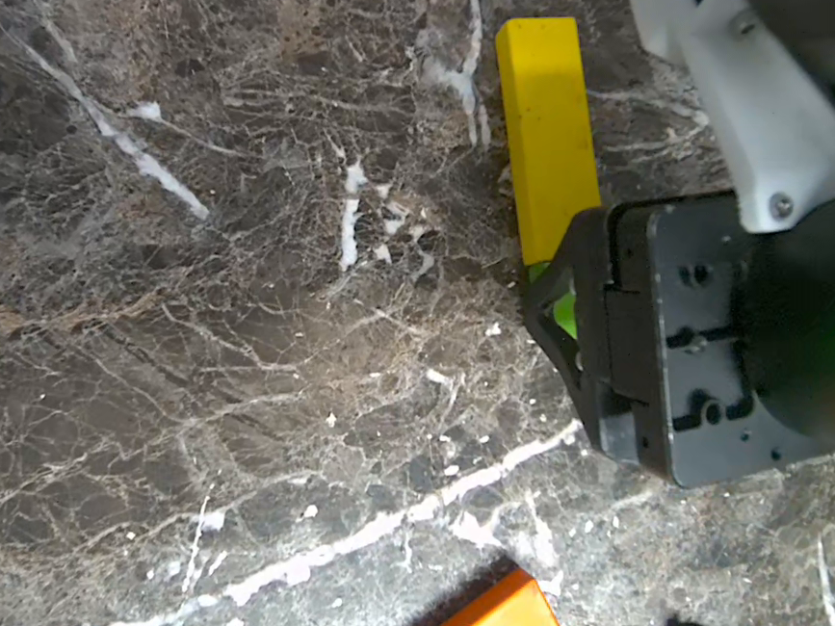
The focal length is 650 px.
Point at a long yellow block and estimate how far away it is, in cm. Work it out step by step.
Location: (538, 44)
Opposite edges: (508, 144), (590, 133)
Span in the image = √((590 − 508)² + (144 − 133)²) = 83 px
True span ≈ 3.3 cm
Depth = focal length × true span / span in the image = 650 × 3.3 / 83 = 25.8 cm
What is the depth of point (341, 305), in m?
0.244
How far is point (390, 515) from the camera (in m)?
0.240
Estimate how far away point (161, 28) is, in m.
0.241
